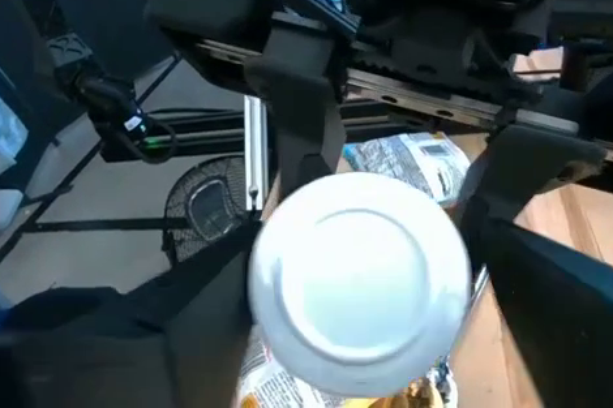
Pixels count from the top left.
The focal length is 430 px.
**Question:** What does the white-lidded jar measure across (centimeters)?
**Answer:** 4.4 cm

